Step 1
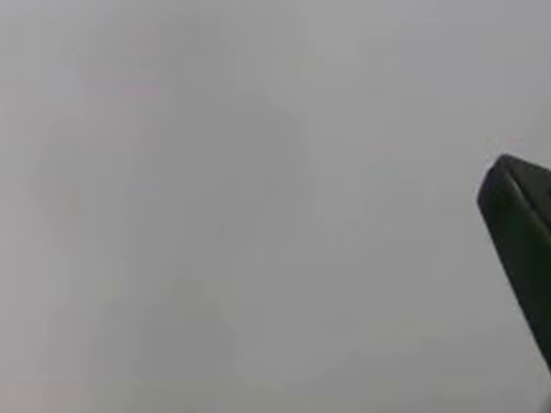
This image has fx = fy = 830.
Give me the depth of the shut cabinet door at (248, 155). 38.0 cm
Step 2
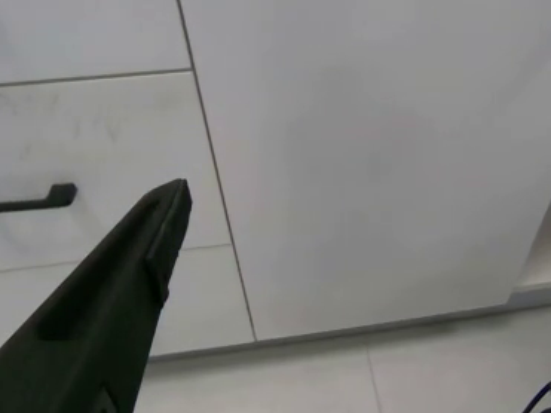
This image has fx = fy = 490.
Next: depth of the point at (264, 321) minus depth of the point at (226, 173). 16.3 cm
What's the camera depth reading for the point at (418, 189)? 50.7 cm
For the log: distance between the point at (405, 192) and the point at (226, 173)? 18.9 cm
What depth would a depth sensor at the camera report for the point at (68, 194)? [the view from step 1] 36.6 cm
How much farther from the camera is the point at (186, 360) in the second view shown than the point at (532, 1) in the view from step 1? 41.8 cm
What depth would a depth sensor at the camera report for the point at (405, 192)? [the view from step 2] 50.9 cm
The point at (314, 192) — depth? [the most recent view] 49.9 cm
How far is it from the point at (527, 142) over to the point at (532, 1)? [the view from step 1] 7.7 cm
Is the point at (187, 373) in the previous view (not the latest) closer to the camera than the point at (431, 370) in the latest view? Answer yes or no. yes
